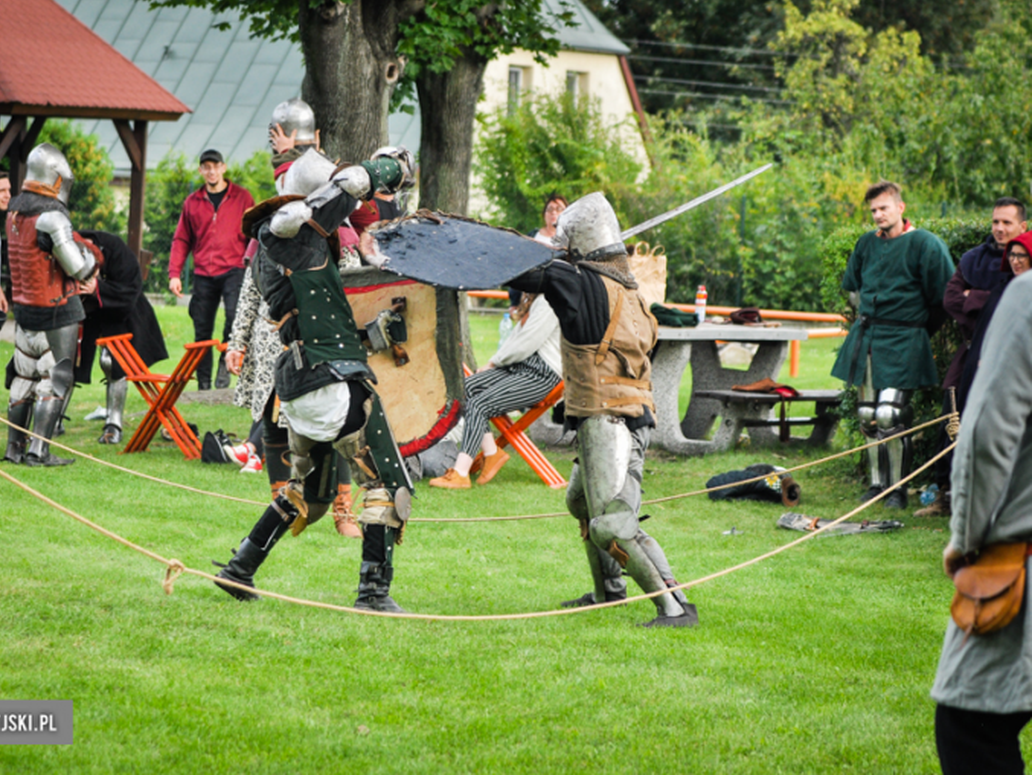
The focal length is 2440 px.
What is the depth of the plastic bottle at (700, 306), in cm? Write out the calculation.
Opposite edges: (702, 284), (699, 324)
Actual size ≈ 34.0 cm
Apparent size = √((702 − 699)² + (324 − 284)²) = 40 px
Distance = focal length × actual size / apparent size = 2440 × 34.0 / 40 = 2074.0 cm
